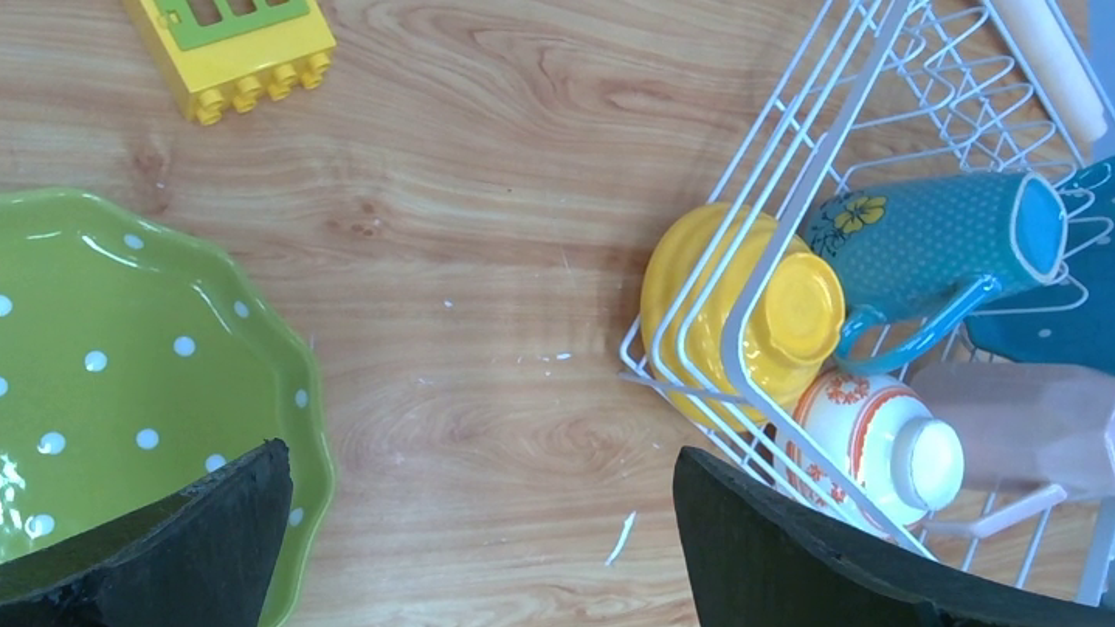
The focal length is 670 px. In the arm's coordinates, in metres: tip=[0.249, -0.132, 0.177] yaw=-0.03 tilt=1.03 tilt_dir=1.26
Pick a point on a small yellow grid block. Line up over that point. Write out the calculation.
Small yellow grid block: pixel (250, 65)
Going straight down, the gripper lands at: (323, 442)
Error right in the picture ≈ -0.042 m
Error up in the picture ≈ 0.146 m
Picture right, in the arm's axes = (cos(yaw), sin(yaw)) = (cos(-0.03), sin(-0.03)) = (1.000, -0.030)
Picture up, in the arm's axes = (-sin(yaw), cos(yaw)) = (0.030, 1.000)
Move = error right × picture right + error up × picture up = -0.042 × (1.000, -0.030) + 0.146 × (0.030, 1.000) = (-0.038, 0.147) m
Goal = tip + move = (0.249, -0.132) + (-0.038, 0.147) = (0.211, 0.015) m
Distance to move = √((-0.038)² + 0.147²) = 0.152 m
Already lined up (within 0.02 m)? 0.152 ≥ 0.02, so no
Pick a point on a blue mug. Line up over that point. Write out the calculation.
Blue mug: pixel (934, 244)
Going straight down, the gripper lands at: (323, 442)
Error right in the picture ≈ 0.282 m
Error up in the picture ≈ 0.105 m
Picture right, in the arm's axes = (cos(yaw), sin(yaw)) = (cos(-0.03), sin(-0.03)) = (1.000, -0.030)
Picture up, in the arm's axes = (-sin(yaw), cos(yaw)) = (0.030, 1.000)
Move = error right × picture right + error up × picture up = 0.282 × (1.000, -0.030) + 0.105 × (0.030, 1.000) = (0.285, 0.097) m
Goal = tip + move = (0.249, -0.132) + (0.285, 0.097) = (0.534, -0.035) m
Distance to move = √(0.285² + 0.097²) = 0.301 m
Already lined up (within 0.02 m)? 0.301 ≥ 0.02, so no
